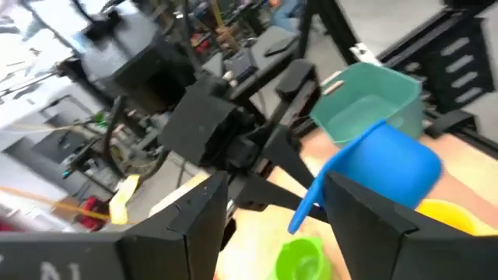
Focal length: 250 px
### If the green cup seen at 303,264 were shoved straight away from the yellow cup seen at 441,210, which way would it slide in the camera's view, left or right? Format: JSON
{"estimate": "left"}

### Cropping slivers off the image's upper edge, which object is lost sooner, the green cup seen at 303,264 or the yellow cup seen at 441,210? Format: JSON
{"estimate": "the yellow cup"}

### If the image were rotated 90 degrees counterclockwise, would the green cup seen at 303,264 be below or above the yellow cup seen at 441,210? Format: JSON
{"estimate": "below"}

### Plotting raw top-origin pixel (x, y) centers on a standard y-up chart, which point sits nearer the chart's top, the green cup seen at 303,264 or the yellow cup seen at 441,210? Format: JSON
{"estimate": "the green cup"}

